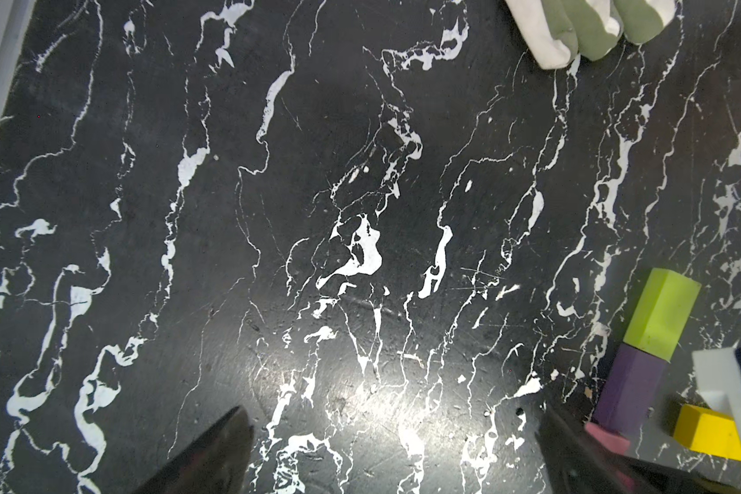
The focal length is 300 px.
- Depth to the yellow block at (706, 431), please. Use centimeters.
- around 23 centimeters
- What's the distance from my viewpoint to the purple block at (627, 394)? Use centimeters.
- around 22 centimeters
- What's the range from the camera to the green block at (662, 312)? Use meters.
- around 0.22 meters
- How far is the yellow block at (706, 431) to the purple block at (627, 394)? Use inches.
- around 3 inches
